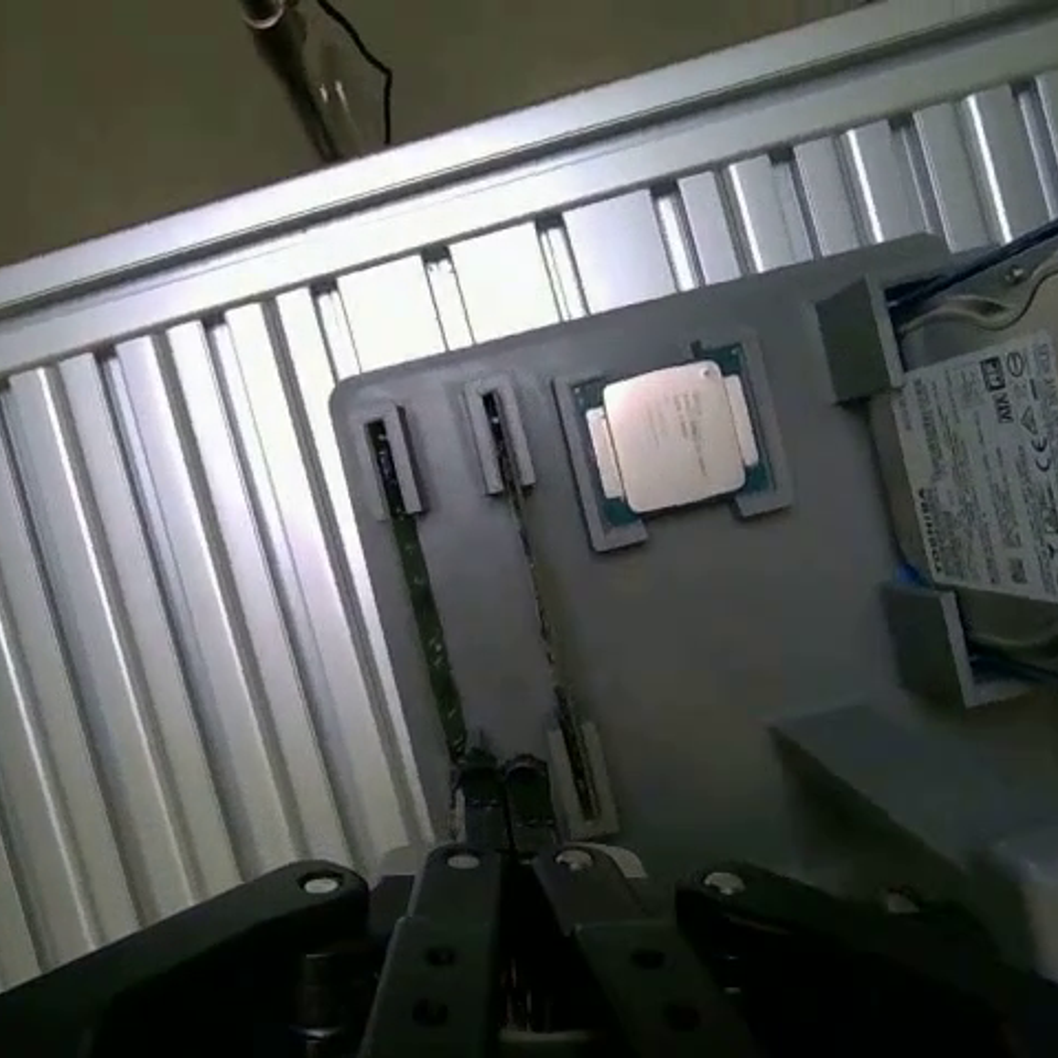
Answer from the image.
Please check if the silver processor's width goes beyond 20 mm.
yep
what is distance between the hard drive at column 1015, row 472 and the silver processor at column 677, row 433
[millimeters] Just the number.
91
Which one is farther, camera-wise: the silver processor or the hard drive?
silver processor
